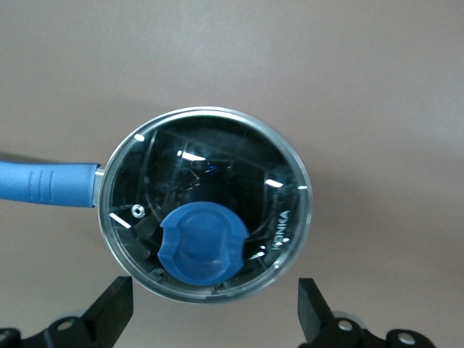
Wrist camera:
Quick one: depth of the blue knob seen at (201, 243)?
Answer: The camera is 19.3 cm from the blue knob seen at (201, 243).
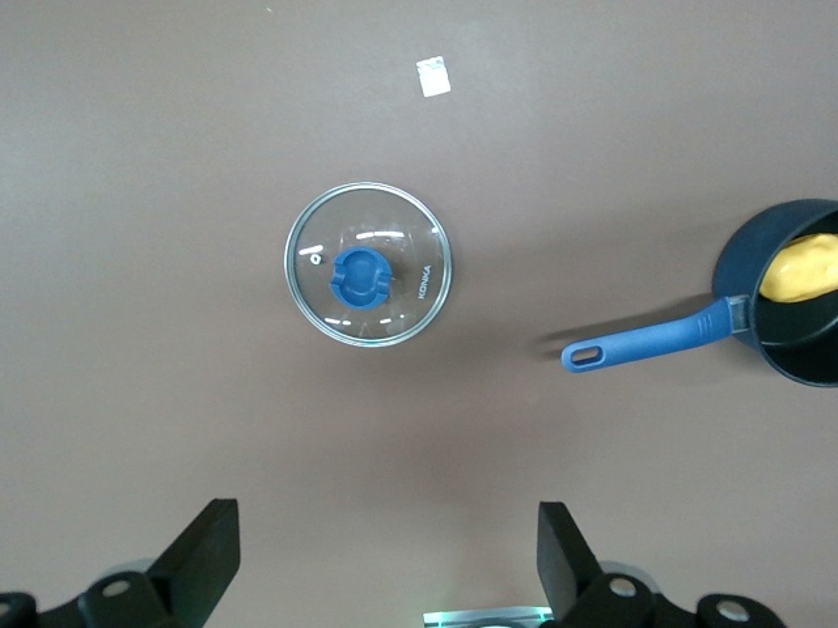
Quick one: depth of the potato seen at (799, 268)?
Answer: The camera is 48.2 cm from the potato seen at (799, 268).
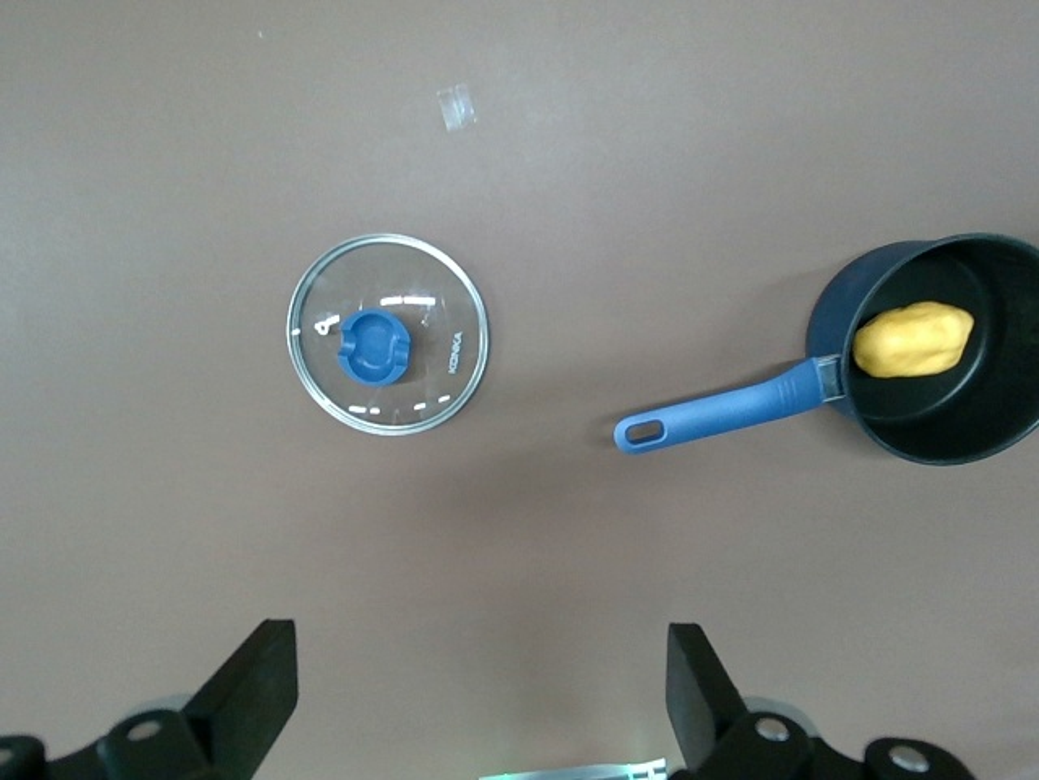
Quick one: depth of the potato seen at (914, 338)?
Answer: The camera is 49.5 cm from the potato seen at (914, 338).
